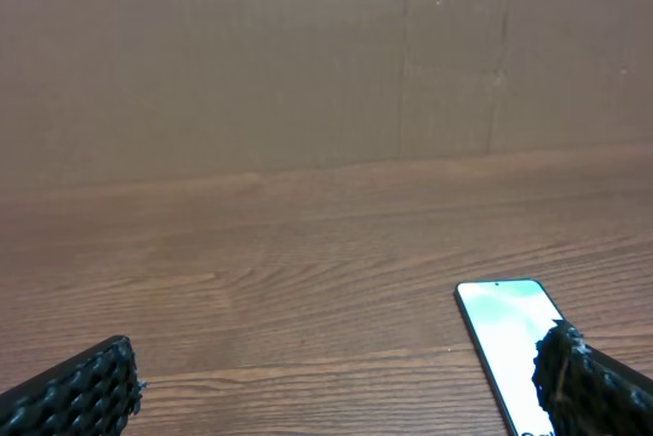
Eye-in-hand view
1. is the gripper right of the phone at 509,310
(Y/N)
N
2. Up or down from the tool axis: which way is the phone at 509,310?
down
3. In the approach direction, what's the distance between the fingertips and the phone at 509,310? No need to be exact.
18cm
